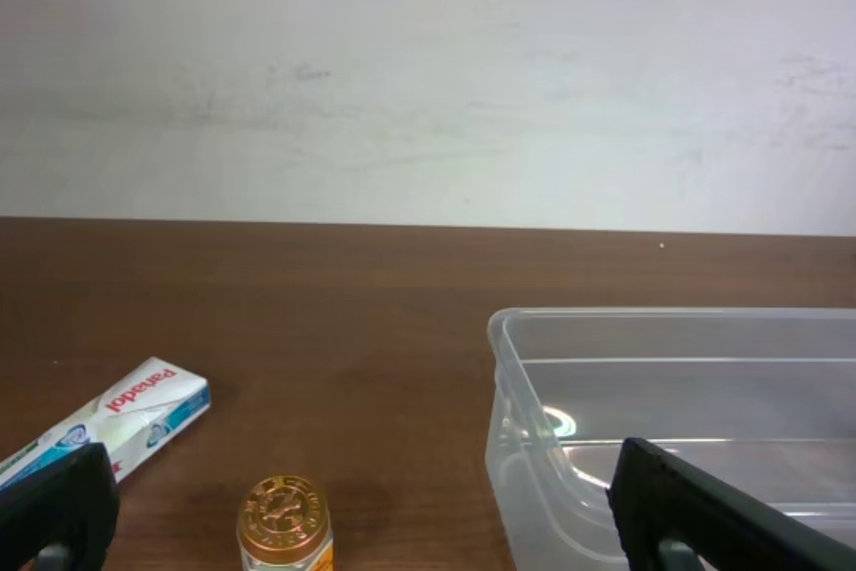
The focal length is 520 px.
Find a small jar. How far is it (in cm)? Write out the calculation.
Pixel: (284, 530)
Endpoints: (238, 523), (330, 523)
Apparent size = 330 - 238 = 92 px
Physical size ≈ 4.0 cm
Depth = focal length * physical size / apparent size = 520 * 4.0 / 92 = 22.6 cm
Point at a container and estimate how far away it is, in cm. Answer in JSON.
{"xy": [739, 386], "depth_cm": 31.5}
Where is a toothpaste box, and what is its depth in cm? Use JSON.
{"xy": [154, 402], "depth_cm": 31.3}
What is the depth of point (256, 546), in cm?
21.4
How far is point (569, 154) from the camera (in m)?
0.614
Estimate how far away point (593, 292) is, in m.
0.517
